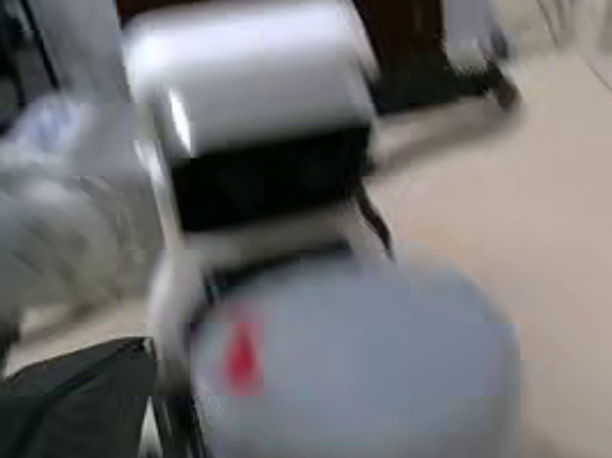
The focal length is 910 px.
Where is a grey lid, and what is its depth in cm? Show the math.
Pixel: (377, 376)
Edge pixels: (193, 372), (519, 372)
Size in the image = 519 - 193 = 326 px
Physical size ~ 4.6 cm
Depth = focal length * physical size / size in the image = 910 * 4.6 / 326 = 12.8 cm
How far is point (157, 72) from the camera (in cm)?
15.9
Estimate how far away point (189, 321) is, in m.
0.198
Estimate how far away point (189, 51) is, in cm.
16.0
